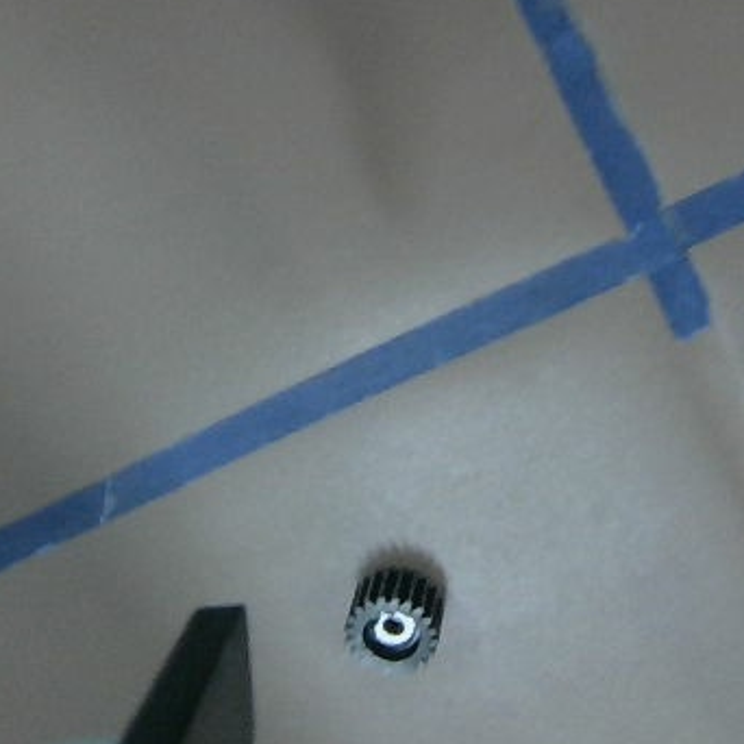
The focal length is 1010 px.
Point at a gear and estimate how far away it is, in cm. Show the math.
Location: (394, 612)
Edges: (351, 604), (438, 633)
Apparent size = sqrt((438 - 351)**2 + (633 - 604)**2) = 92 px
Actual size ~ 2.1 cm
Distance from the camera = focal length * actual size / apparent size = 1010 * 2.1 / 92 = 23.1 cm
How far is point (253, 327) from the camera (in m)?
0.221
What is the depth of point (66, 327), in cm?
22.4
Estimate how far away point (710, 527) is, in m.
0.227
